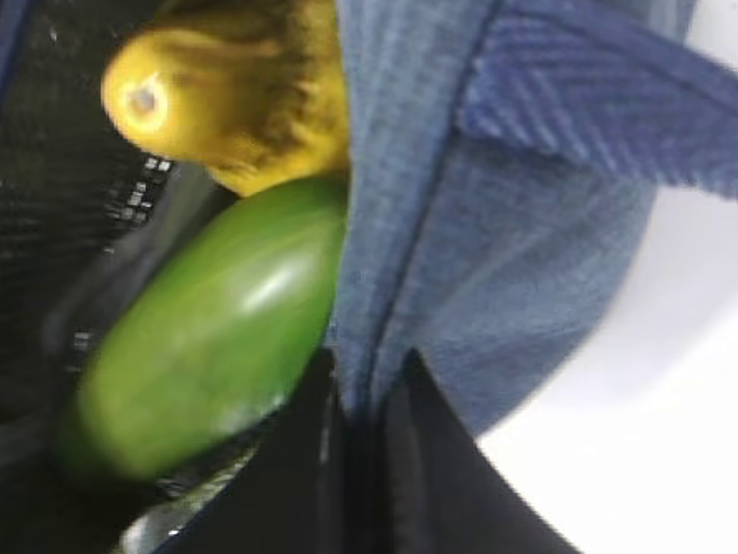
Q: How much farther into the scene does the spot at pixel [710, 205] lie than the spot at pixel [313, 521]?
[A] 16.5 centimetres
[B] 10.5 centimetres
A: A
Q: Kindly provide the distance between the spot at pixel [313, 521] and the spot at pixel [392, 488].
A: 1.1 centimetres.
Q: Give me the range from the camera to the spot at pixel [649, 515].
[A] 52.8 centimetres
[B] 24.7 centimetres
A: B
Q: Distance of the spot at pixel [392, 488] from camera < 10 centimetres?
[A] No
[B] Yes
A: B
